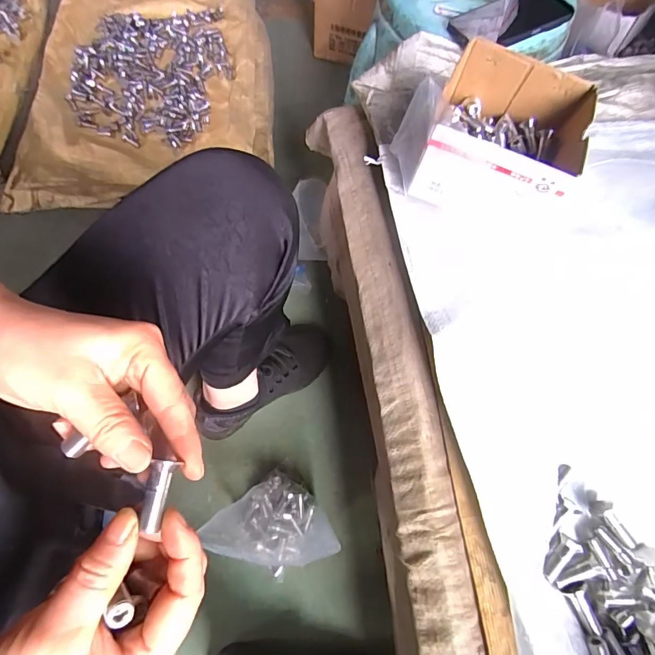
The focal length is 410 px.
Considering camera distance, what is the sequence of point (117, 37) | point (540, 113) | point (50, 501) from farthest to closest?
point (117, 37) → point (540, 113) → point (50, 501)

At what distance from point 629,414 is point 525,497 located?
0.121 meters

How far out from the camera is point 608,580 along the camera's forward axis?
0.993 ft

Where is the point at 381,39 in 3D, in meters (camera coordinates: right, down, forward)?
(0.082, -0.437, 0.624)

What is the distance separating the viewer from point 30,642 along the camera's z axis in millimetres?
165

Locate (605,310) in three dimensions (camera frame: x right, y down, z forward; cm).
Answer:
(25.3, -1.6, 37.4)

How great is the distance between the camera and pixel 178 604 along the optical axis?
7.43 inches

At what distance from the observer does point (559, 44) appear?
0.581 m

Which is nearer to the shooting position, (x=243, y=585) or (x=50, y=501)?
(x=50, y=501)

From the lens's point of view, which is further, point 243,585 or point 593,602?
point 243,585

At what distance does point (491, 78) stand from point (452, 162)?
0.427ft

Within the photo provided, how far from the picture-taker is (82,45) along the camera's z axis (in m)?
0.989

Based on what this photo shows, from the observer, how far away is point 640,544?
1.063 feet

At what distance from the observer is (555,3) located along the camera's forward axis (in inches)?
22.07

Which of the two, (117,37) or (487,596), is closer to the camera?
(487,596)

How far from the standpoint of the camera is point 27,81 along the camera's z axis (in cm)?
92.8

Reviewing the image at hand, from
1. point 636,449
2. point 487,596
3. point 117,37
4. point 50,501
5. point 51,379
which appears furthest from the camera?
point 117,37

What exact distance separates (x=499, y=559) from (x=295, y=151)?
2.776 ft

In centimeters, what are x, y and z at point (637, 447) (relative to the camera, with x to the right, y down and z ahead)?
(26.1, 10.1, 34.7)

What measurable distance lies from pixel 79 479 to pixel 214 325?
0.486ft

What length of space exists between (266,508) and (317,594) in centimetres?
14.2

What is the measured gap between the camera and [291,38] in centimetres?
105.5

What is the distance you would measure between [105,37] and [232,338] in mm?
1026
